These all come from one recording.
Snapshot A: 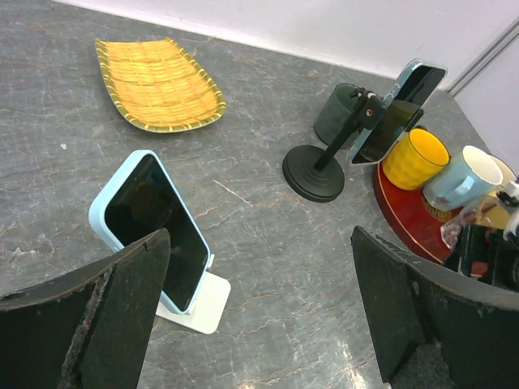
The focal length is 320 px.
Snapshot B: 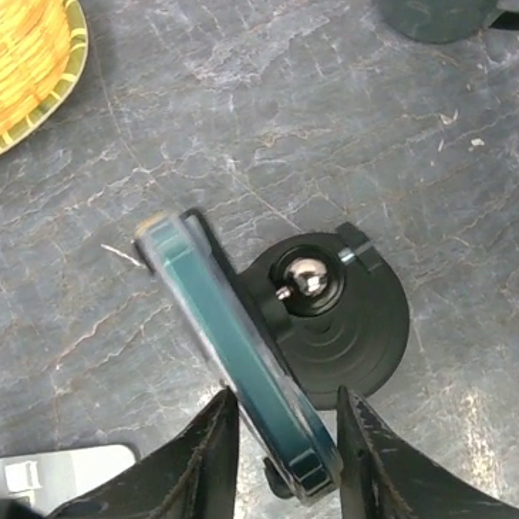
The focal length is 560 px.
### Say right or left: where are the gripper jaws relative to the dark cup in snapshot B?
left

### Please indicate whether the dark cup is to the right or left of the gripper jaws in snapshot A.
right

